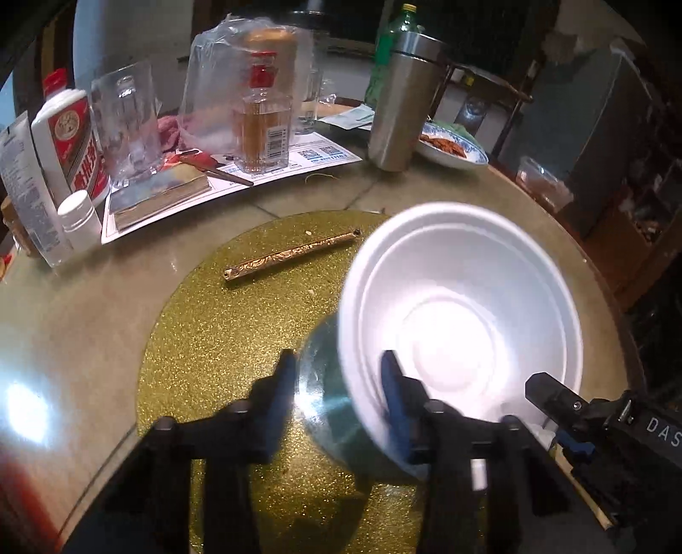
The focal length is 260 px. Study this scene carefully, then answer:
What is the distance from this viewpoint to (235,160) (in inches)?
9.84

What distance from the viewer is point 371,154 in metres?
0.30

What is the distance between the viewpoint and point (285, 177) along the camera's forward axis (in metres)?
0.26

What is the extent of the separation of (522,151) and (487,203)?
122.1 centimetres

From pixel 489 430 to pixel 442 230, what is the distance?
0.12 metres

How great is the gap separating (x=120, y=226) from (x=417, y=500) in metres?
0.31

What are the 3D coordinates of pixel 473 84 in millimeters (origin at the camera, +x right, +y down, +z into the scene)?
(595, -898, 776)

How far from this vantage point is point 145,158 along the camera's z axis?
0.20m

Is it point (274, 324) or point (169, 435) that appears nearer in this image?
point (169, 435)

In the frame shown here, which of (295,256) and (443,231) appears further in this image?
(295,256)

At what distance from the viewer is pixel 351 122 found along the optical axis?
1.173 feet

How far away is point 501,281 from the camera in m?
0.15

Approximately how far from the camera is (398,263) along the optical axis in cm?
14.3

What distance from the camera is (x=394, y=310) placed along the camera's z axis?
147 mm

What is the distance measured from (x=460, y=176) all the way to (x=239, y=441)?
1.525 feet

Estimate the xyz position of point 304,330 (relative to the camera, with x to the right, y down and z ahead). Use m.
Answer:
(-0.021, 0.026, 0.161)

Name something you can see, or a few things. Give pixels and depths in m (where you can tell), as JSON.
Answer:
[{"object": "book", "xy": [162, 196], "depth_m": 0.193}, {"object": "green bottle", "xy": [386, 45]}, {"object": "blue-and-white dish", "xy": [452, 147], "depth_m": 0.378}, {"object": "clear glass mug", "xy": [128, 119]}, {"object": "bench", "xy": [64, 324]}, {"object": "gold glitter mat", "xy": [222, 337], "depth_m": 0.149}]

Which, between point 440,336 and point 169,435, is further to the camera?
point 440,336
